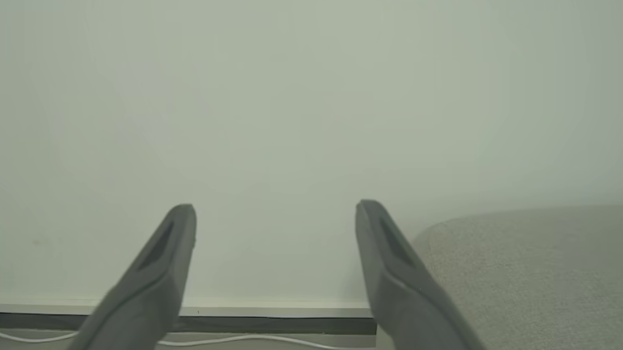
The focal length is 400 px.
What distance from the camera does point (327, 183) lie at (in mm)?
606

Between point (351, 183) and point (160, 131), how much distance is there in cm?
29.3

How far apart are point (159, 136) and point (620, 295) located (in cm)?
54.2

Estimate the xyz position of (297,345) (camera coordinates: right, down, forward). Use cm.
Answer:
(-2.8, 31.4, 73.0)

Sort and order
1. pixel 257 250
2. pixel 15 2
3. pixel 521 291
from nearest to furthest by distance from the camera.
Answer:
pixel 521 291, pixel 15 2, pixel 257 250

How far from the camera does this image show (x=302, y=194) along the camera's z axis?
0.615 m

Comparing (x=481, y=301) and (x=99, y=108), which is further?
(x=99, y=108)

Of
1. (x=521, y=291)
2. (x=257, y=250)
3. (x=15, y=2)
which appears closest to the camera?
(x=521, y=291)

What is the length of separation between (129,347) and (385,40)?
49.7cm

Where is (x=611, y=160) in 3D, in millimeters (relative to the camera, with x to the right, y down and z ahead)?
(415, -20, 589)

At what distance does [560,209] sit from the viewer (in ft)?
1.550

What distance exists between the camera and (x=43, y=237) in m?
0.652

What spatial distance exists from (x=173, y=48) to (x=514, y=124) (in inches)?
18.39

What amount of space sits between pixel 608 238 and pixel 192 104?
49.5 cm

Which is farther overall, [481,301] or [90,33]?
[90,33]

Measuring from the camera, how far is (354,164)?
59.0cm

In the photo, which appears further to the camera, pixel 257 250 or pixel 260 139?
pixel 257 250

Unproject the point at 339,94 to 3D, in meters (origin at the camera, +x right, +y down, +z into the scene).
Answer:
(0.035, -0.109, 0.539)

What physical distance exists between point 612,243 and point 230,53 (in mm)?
459

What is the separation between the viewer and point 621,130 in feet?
1.862

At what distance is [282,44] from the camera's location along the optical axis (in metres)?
0.506

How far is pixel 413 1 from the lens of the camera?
19.12 inches

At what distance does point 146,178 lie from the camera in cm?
59.8
